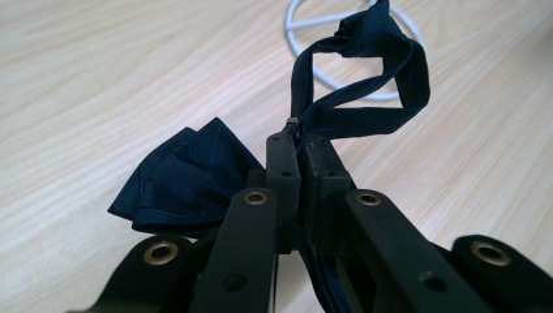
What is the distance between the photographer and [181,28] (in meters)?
0.23

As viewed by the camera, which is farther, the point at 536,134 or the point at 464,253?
the point at 536,134

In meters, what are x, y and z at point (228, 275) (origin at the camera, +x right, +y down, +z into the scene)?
(-0.009, 0.022, 0.053)

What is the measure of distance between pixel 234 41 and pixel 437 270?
8.74 inches

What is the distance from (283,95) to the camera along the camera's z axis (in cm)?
21.9

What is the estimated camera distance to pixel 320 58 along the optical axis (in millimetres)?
241

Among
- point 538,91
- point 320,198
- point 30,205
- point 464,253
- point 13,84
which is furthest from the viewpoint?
point 538,91

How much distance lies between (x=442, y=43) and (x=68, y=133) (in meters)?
0.34

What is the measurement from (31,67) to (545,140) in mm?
422

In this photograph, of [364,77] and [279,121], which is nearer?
[279,121]

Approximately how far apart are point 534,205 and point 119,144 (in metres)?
0.32

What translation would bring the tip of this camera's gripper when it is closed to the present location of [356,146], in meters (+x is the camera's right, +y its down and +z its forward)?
(0.051, -0.010, 0.103)

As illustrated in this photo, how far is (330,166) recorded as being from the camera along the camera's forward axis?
8.9 centimetres

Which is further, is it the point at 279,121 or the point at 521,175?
the point at 521,175

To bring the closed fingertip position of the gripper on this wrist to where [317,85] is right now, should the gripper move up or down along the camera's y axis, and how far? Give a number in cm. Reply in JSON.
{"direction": "up", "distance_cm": 6.0}

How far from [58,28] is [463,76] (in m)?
0.35

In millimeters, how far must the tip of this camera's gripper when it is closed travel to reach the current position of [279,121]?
102

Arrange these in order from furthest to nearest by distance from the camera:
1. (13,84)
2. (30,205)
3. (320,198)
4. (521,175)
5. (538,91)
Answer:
(538,91), (521,175), (13,84), (30,205), (320,198)

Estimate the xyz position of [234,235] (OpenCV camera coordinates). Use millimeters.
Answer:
(-10, 18, 64)

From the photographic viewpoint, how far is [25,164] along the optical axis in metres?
0.16

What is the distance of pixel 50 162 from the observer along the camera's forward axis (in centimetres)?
16.5

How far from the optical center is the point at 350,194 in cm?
7.9

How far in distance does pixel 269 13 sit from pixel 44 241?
233 mm

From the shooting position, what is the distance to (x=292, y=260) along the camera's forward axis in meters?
0.17

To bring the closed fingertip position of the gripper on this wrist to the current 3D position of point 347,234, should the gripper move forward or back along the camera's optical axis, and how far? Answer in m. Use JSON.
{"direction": "back", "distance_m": 0.033}

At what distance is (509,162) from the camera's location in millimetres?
241

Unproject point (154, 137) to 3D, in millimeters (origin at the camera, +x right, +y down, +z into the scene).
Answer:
(-80, -13, 185)
